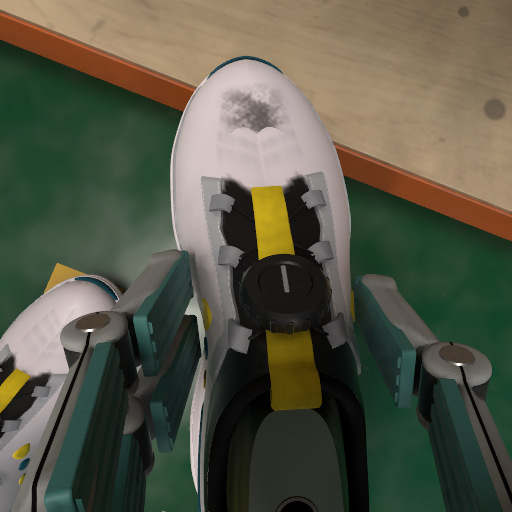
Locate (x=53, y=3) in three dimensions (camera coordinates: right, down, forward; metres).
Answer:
(-0.124, -0.155, 0.241)

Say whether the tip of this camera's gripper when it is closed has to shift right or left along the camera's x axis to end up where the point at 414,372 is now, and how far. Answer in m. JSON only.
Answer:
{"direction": "right", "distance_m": 0.036}

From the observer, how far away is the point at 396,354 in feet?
0.328

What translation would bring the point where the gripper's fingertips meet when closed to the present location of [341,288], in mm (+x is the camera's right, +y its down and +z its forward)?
(20, -13, -10)

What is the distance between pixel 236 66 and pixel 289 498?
157 millimetres

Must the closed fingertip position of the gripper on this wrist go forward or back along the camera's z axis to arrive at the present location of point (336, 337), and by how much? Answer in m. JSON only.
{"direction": "back", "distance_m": 0.030}

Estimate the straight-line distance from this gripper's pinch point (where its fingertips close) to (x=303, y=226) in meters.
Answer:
0.034

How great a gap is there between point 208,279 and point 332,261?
0.136 feet

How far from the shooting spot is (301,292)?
0.097m

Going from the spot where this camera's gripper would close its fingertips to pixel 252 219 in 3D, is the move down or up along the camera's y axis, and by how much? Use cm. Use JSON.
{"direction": "up", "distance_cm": 3.5}

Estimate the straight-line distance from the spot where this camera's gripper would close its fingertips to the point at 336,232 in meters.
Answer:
0.039

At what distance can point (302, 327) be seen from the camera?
9.5 cm

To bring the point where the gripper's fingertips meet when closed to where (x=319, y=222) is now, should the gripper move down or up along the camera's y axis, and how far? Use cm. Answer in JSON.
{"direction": "up", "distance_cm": 3.4}

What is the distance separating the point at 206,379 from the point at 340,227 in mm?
75

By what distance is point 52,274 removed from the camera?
1.070 feet

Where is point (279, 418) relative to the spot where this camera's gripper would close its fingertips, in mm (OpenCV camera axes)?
(0, 18, -32)

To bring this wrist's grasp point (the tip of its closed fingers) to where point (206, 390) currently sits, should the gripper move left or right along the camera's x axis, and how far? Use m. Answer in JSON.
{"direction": "left", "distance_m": 0.024}

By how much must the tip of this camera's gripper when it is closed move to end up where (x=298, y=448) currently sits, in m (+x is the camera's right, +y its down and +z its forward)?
(0.004, 0.026, -0.031)

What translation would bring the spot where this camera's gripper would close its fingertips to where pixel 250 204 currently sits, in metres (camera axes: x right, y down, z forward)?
(-0.008, -0.041, 0.005)

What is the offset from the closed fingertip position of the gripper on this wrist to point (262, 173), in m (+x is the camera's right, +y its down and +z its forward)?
(-0.004, -0.053, 0.014)
